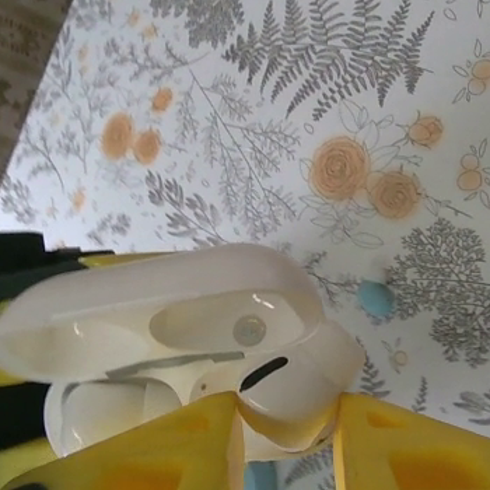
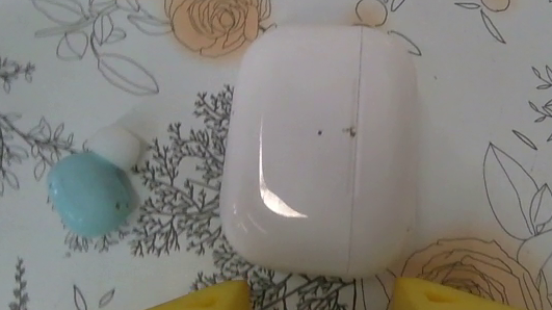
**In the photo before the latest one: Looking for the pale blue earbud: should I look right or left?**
right

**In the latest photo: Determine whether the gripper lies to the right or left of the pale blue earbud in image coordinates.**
right

